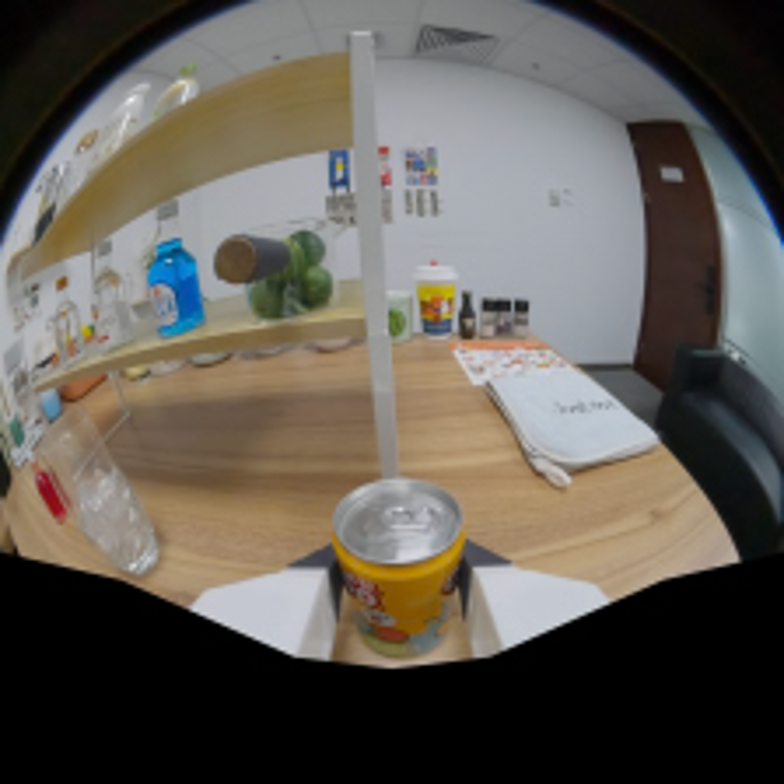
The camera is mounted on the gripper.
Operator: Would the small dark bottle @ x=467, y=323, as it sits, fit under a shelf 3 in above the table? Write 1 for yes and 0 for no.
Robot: 0
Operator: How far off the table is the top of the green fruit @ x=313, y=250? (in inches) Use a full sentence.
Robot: Measured up from the table, the highest point of the green fruit @ x=313, y=250 is at 8.2 in.
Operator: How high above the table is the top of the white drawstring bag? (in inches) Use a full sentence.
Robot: The top of the white drawstring bag is 0.9 in above the table.
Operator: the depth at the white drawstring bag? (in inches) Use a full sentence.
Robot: Seen from the camera, the white drawstring bag lies at a depth of 11.7 in.
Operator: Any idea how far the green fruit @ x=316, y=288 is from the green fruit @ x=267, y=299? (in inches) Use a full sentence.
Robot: The actual distance between the green fruit @ x=316, y=288 and the green fruit @ x=267, y=299 is close to 1.1 in.
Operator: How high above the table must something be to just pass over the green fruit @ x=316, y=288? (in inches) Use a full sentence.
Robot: Measured up from the table, the highest point of the green fruit @ x=316, y=288 is at 7.2 in.
